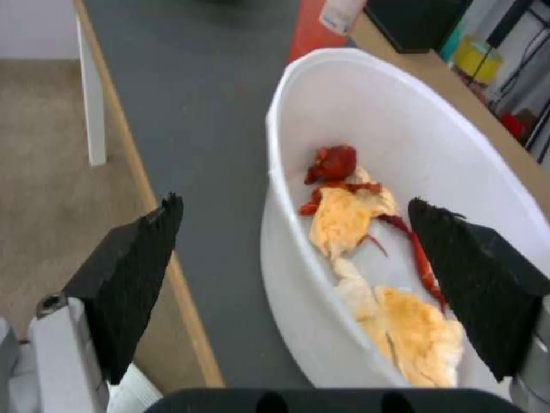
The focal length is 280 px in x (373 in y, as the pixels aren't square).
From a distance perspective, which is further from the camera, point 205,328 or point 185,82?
point 185,82

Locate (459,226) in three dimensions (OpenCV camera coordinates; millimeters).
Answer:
(64, 6, 95)

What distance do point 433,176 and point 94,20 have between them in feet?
1.196

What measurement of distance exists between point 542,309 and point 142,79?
306mm

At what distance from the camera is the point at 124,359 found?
3.26 inches

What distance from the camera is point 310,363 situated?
18.1cm

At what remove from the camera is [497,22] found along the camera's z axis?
3.316ft

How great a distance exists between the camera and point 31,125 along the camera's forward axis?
103.2 cm

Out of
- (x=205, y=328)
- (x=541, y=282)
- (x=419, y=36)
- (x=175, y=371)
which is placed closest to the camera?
(x=541, y=282)

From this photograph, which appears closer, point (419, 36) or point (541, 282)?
point (541, 282)

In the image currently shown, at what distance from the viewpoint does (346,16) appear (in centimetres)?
30.0

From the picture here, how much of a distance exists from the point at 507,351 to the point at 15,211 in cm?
122.0

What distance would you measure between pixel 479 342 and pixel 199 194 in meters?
0.203

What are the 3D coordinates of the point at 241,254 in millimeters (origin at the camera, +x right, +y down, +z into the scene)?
(-27, 31, 227)

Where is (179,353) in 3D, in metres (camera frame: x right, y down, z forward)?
(-0.317, 0.370, 0.914)

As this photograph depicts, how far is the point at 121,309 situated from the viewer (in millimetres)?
82

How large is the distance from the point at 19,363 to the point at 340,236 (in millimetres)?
225

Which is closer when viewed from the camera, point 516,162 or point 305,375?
point 305,375

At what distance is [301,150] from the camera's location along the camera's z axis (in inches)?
10.81

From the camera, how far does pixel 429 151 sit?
269 millimetres

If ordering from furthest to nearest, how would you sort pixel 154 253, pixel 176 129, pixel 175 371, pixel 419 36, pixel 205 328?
pixel 175 371
pixel 419 36
pixel 176 129
pixel 205 328
pixel 154 253

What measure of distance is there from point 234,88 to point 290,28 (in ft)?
0.456

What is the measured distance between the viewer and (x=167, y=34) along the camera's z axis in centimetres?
31.2
